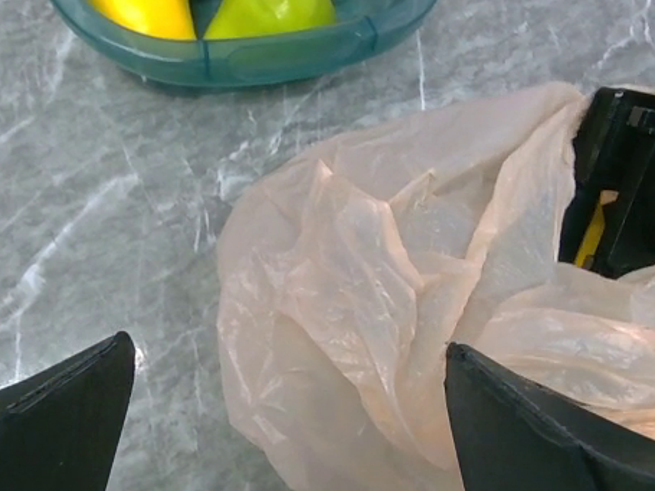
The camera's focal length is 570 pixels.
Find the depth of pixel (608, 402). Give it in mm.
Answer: Maybe 206 mm.
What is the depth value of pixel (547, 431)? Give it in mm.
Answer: 87 mm, roughly.
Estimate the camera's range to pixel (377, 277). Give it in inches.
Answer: Maybe 8.9 in.
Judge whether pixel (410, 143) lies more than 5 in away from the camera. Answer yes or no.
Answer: Yes
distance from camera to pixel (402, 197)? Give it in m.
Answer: It's 0.252 m away.
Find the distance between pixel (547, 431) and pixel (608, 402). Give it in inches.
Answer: Close to 5.5 in.
